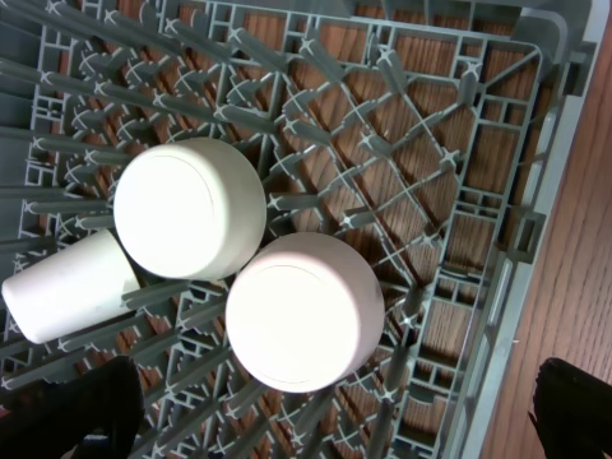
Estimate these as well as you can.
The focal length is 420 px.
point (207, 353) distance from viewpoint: 38.7 centimeters.
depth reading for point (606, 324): 29.8 centimeters.
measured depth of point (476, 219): 31.8 centimeters.
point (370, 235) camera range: 35.1 centimeters.
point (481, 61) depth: 30.2 centimeters.
